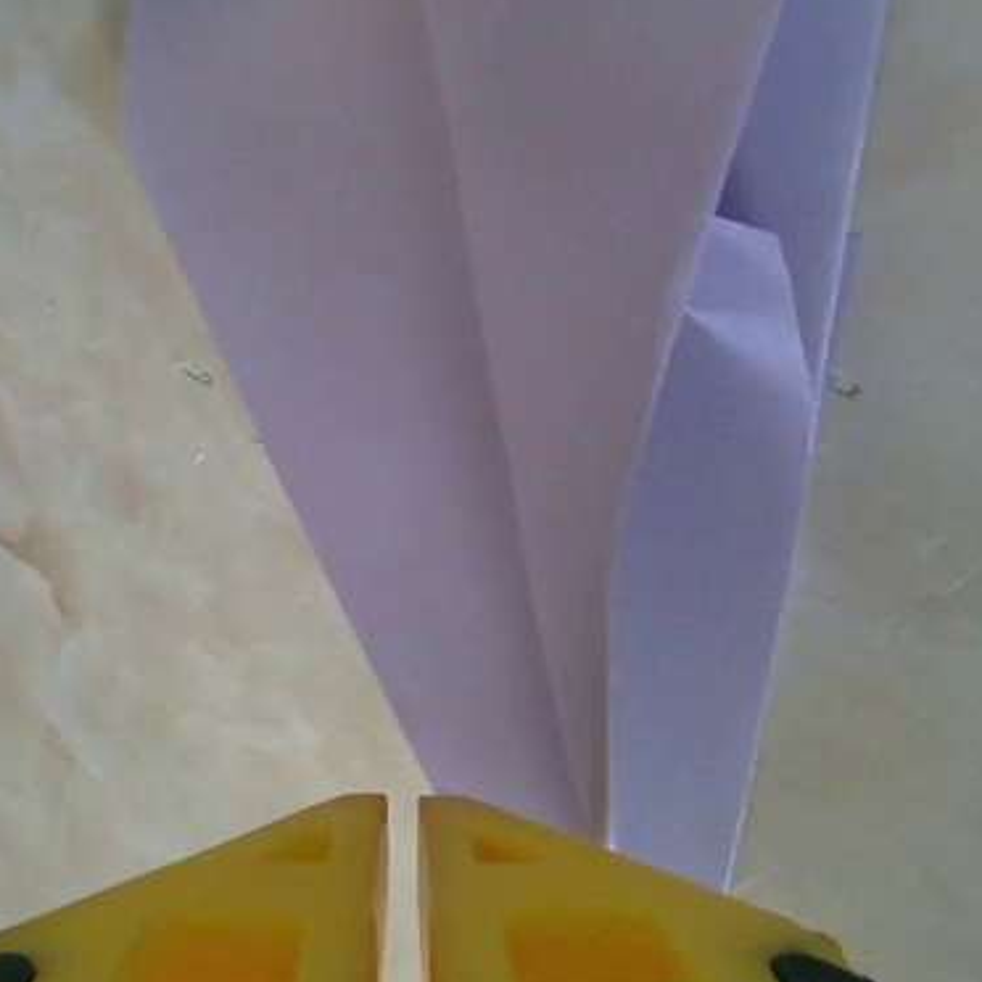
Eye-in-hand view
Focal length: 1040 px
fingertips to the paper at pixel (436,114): 76mm
